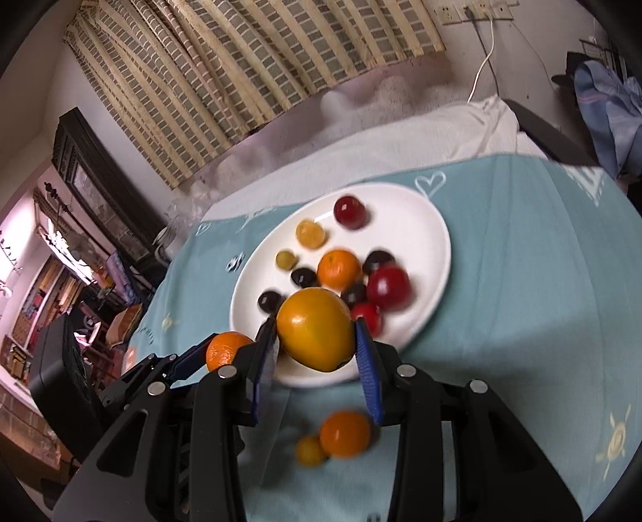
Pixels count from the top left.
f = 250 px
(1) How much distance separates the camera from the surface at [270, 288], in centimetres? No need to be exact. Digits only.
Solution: 32
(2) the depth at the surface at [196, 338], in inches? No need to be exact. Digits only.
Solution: 14
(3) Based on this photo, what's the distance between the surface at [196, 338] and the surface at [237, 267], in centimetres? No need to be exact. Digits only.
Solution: 14
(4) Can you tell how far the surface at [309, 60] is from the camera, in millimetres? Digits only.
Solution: 687
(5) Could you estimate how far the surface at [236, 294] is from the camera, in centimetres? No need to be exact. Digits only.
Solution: 30
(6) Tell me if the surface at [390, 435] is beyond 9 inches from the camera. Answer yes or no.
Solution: No.
